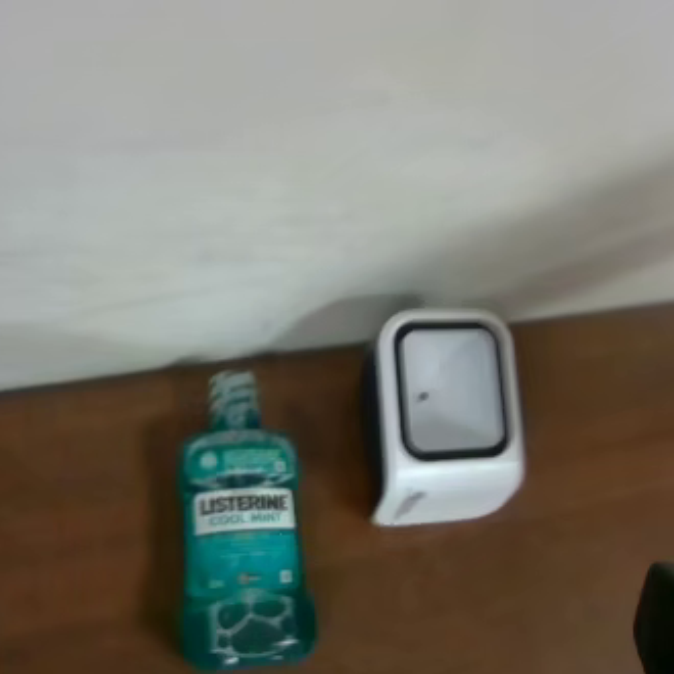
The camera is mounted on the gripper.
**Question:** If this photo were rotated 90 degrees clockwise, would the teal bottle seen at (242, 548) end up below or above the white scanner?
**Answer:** above

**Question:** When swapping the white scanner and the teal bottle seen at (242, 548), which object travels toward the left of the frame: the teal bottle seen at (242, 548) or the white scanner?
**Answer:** the white scanner

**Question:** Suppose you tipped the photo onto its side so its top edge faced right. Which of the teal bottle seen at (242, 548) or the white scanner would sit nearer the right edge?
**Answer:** the white scanner

